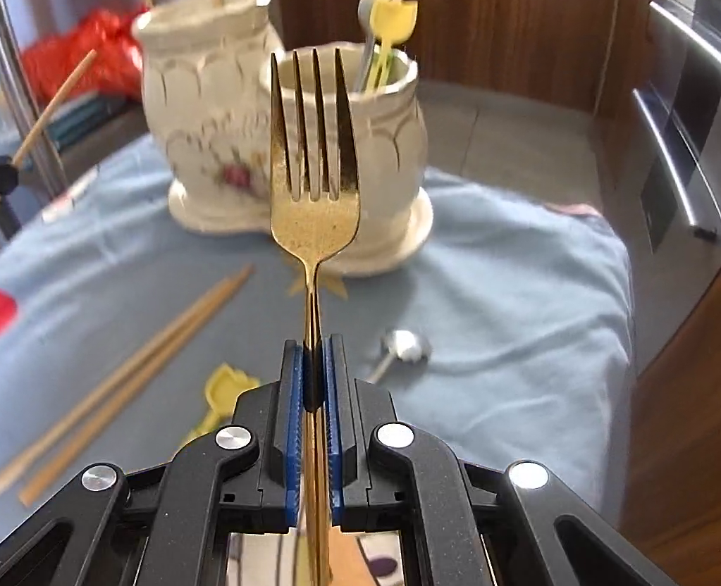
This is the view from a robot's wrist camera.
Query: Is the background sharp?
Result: No, the background looks soft and somewhat blurry.
Query: Report the depth value at the holder located at (210, 120).
Result: approximately 20.3 centimeters
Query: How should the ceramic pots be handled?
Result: Move them gently and avoid knocking them, since ceramic can chip or break.
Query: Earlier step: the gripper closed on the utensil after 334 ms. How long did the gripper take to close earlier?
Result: The gripper closed after 334 ms.
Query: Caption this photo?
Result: A gripper holds a gold fork upright above a table with a blue cloth.
